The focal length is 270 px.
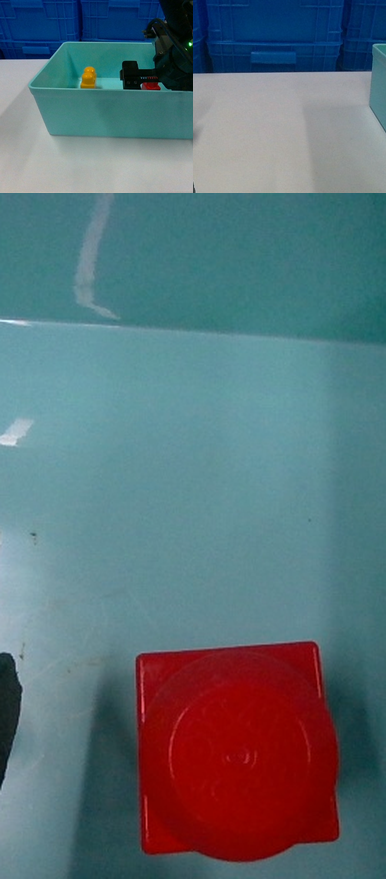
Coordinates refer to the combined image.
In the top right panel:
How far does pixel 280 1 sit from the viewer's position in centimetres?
56.8

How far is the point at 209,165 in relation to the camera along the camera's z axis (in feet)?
1.009

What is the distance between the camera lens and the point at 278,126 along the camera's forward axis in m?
0.390

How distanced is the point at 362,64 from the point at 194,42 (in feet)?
1.286

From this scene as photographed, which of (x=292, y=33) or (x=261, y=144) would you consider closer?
(x=261, y=144)

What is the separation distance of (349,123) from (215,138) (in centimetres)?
19.7

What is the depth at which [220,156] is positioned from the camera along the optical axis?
0.324 m

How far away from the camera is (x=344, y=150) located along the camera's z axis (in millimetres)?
340

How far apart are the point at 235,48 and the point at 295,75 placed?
0.153m

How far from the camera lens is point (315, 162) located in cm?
31.7

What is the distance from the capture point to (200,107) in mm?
437

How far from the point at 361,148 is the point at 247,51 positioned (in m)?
0.368

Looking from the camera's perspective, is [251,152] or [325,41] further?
[325,41]

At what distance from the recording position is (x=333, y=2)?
0.578 meters

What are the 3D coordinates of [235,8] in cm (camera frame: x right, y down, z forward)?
(-11.4, -18.4, 57.3)

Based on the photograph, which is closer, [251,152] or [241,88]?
[251,152]

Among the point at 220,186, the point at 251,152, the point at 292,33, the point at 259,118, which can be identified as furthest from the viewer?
the point at 292,33

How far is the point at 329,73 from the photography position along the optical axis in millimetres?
587

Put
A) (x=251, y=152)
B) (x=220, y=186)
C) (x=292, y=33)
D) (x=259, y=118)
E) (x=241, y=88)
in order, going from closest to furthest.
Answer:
(x=220, y=186) < (x=251, y=152) < (x=259, y=118) < (x=241, y=88) < (x=292, y=33)

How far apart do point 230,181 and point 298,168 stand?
0.079 m

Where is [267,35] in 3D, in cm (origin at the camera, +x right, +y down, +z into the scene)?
(-4.8, -13.3, 60.2)

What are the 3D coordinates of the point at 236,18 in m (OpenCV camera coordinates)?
(-0.113, -0.165, 0.583)

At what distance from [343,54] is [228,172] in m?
0.458
